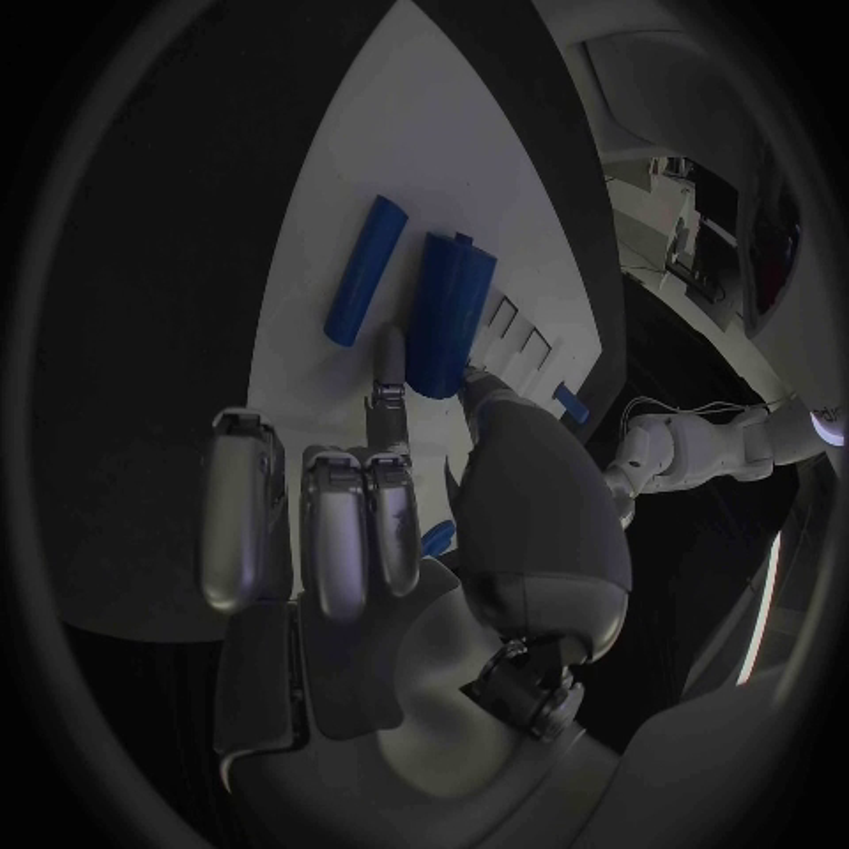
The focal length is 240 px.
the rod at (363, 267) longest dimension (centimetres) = 5.0
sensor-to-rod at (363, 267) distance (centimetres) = 8.2
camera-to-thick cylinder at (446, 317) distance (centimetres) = 10.0
